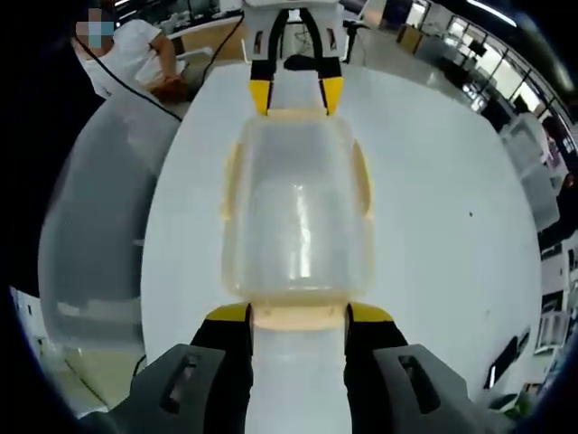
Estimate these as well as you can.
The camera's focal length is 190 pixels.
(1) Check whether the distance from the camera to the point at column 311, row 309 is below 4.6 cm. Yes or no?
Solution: No
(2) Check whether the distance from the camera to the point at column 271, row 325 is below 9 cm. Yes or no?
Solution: No
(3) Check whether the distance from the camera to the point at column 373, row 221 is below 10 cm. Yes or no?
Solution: No
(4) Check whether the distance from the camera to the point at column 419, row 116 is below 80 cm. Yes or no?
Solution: Yes
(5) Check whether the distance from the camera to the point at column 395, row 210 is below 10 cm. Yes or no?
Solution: No
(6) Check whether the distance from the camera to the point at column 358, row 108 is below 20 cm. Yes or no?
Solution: No
